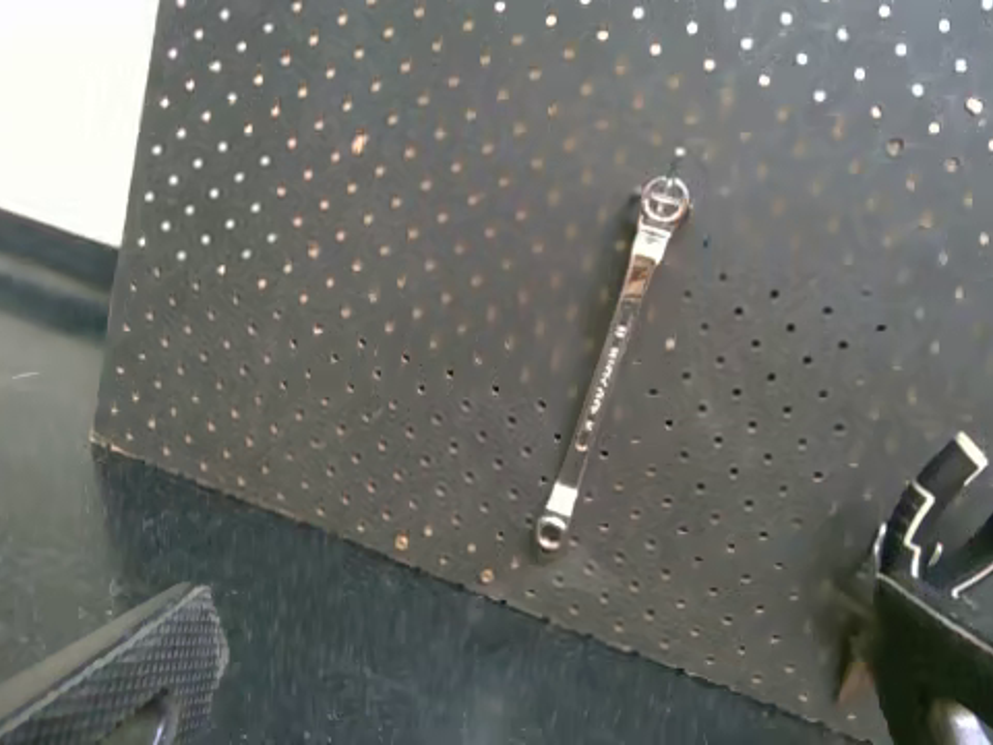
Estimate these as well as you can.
Does the silver wrench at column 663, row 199 lie left or right of the jaws?
=> right
How should I move, left or right, to get my gripper in line with the pegboard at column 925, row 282?
=> right
How far ahead along the tool axis is the silver wrench from the TCP in meters?
=> 0.251
How much higher or lower than the tool line is the silver wrench, as seen by the wrist camera in meters?
=> 0.007 up
What's the remaining forward stroke to the pegboard in meters?
=> 0.236
